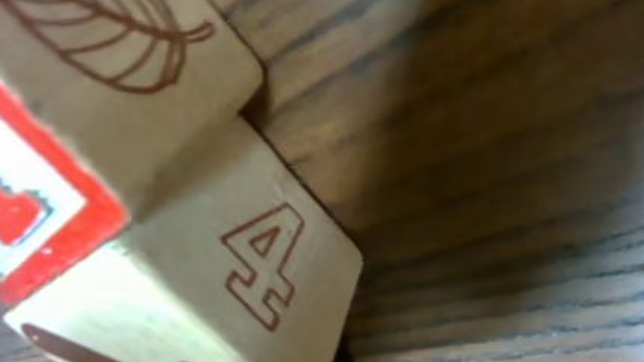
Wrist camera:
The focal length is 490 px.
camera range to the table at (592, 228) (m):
0.064
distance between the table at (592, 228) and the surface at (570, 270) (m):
0.008
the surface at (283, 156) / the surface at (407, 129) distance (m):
0.019
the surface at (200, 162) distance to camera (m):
0.060
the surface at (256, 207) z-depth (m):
0.064
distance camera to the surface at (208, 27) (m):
0.060
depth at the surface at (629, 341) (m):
0.074
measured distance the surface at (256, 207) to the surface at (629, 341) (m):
0.061
